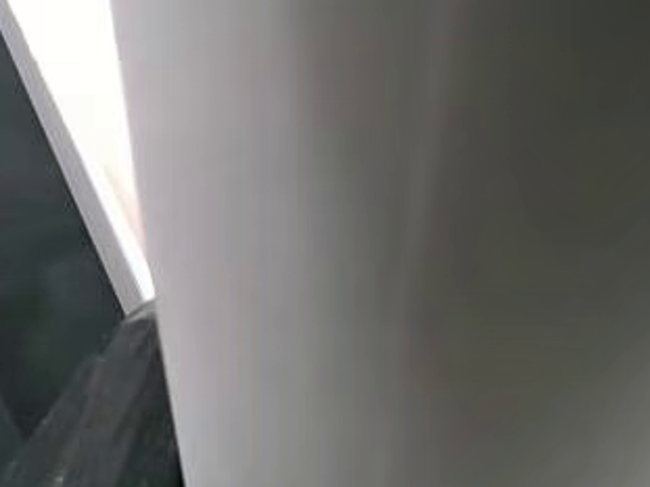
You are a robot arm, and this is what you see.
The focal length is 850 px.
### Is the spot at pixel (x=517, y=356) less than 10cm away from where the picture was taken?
Yes

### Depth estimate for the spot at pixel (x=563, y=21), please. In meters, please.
The camera is 0.039m from the spot at pixel (x=563, y=21).

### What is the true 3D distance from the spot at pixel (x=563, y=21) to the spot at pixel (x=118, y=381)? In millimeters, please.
Around 47mm.

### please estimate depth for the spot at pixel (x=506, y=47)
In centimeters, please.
Estimated at 4.0cm.

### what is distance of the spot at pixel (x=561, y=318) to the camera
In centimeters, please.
It's about 4.9cm away.

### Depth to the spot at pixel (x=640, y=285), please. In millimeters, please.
It's about 48mm away.

